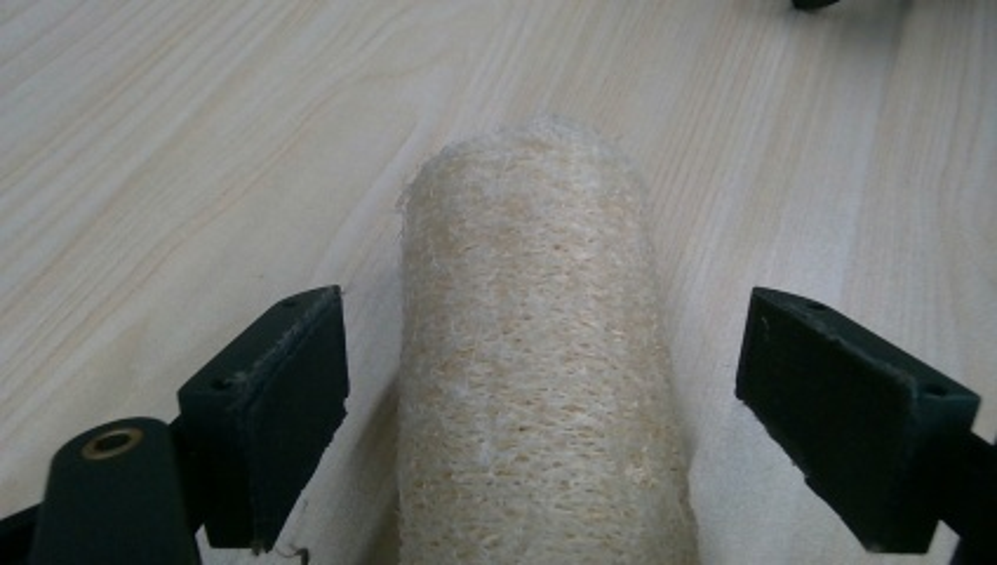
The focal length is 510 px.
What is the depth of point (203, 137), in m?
0.146
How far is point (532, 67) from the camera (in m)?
0.162
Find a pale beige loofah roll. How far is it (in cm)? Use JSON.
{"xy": [542, 464], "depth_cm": 6.7}
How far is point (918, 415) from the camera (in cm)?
6.1
